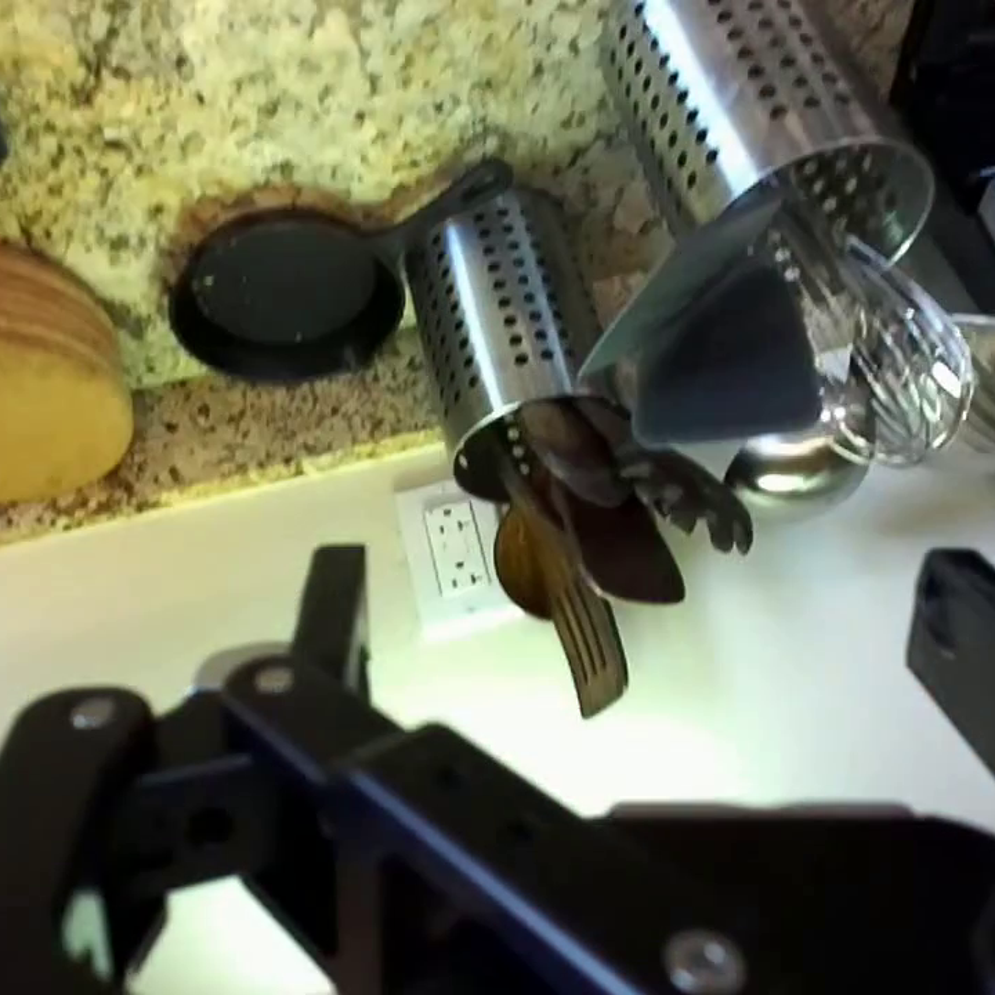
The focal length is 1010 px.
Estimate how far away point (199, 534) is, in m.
0.712
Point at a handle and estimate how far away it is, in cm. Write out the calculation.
Pixel: (488, 177)
Edge pixels: (377, 253), (508, 166)
Apparent span = sqrt((508 - 377)^2 + (253 - 166)^2) = 157 px
Real span: about 10.1 cm
Distance = focal length * real span / apparent span = 1010 * 10.1 / 157 = 65.0 cm
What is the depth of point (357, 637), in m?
0.139
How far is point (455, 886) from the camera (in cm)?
8.3
